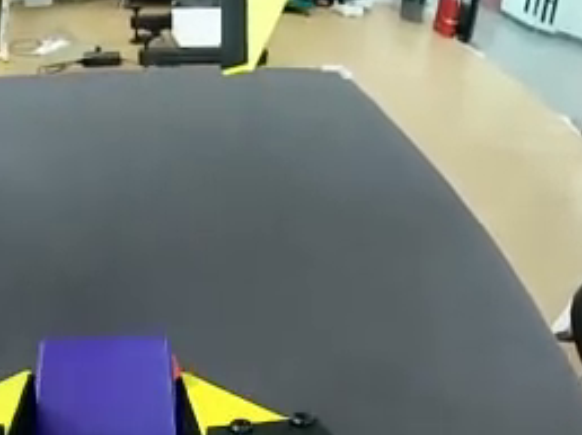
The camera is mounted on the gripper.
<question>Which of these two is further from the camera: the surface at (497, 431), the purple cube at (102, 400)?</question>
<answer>Probably the surface at (497, 431).</answer>
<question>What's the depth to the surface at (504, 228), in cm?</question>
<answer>It's 191.4 cm away.</answer>
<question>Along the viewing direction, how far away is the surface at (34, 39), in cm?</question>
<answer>About 264.4 cm.</answer>
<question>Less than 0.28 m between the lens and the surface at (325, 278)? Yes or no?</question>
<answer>no</answer>
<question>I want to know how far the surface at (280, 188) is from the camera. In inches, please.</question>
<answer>The camera is 16.8 in from the surface at (280, 188).</answer>
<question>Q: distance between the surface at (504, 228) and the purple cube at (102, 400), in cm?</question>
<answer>Around 207.3 cm, point to point.</answer>
